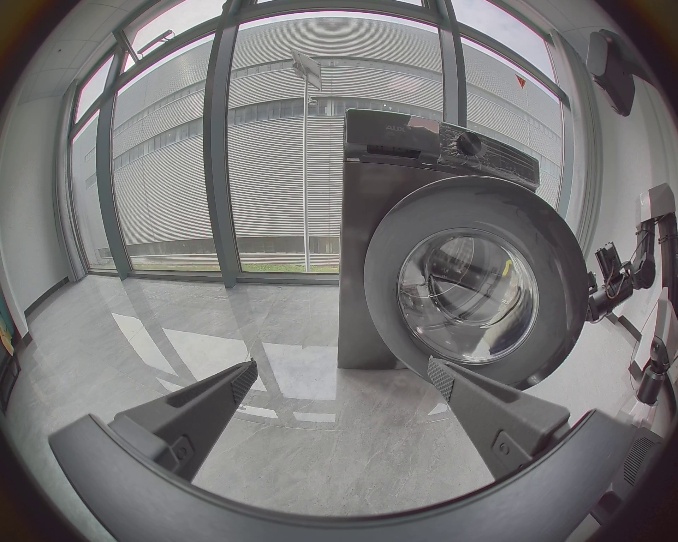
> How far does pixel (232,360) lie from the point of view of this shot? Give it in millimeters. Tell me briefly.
The distance from the camera to pixel (232,360) is 683 mm.
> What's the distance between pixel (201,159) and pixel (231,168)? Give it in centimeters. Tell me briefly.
The distance separating pixel (201,159) and pixel (231,168) is roughly 25.6 cm.
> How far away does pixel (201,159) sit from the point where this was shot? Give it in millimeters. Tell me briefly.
In camera coordinates, pixel (201,159) has a depth of 958 mm.
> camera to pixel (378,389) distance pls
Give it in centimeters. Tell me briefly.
In camera coordinates, pixel (378,389) has a depth of 60.8 cm.
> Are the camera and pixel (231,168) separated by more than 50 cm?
Yes.
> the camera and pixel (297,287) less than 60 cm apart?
No.
